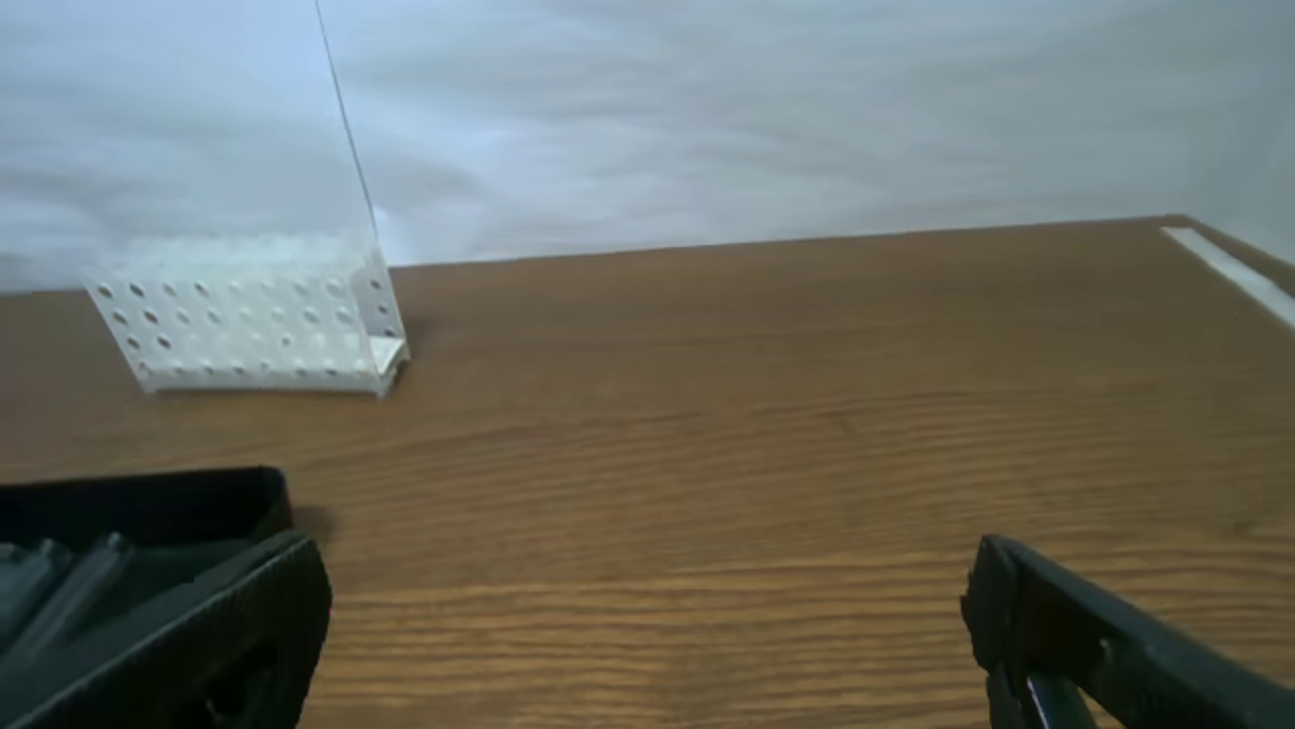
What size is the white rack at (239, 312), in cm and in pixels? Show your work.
Real size ~ 19.0 cm
Edges: (102, 313), (397, 313)
Size in pixels = 397 - 102 = 295 px
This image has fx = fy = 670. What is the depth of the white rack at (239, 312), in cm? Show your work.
Distance = focal length * real size / size in pixels = 670 * 19.0 / 295 = 43.2 cm
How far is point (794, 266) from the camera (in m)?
0.587
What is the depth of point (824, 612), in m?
0.288
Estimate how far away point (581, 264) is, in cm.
61.3
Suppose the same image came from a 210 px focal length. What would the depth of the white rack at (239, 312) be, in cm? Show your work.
Distance = focal length * real size / size in pixels = 210 * 19.0 / 295 = 13.5 cm
